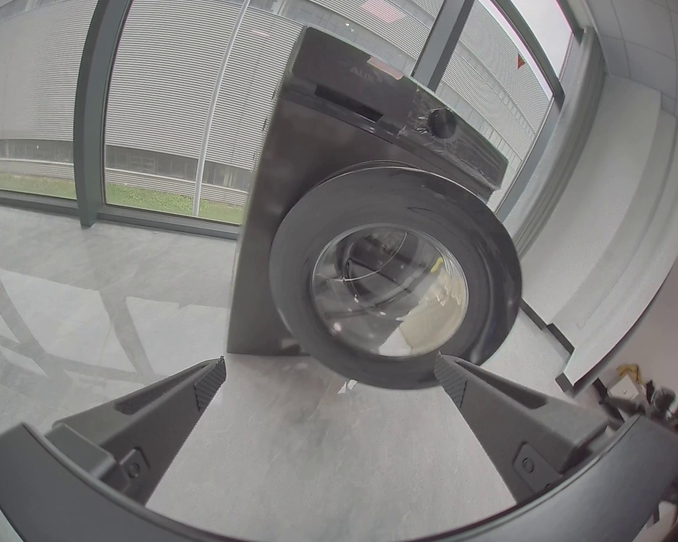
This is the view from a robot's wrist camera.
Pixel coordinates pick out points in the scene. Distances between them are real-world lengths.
Operator: Give an estimate of the distance between the spot at column 356, row 431 and the spot at column 318, row 189.
Robot: 27.6 inches
Operator: Which object has the greater depth, the spot at column 414, row 133 or the spot at column 356, row 431?
Robot: The spot at column 356, row 431
Operator: Estimate how far from the lens the spot at column 312, row 167 is.
Robot: 13.8 inches
Operator: I'd like to know the distance between the spot at column 414, row 133 and the spot at column 312, row 167.
Robot: 7.7 inches
Operator: Okay, the spot at column 318, row 189 versus the spot at column 253, row 86: which one's closer to the camera?
Robot: The spot at column 318, row 189
Operator: Give me the depth of the spot at column 178, row 98.
Robot: 25.1 inches
Operator: The spot at column 358, row 395 is how far from the camera?
Robot: 28.8 inches
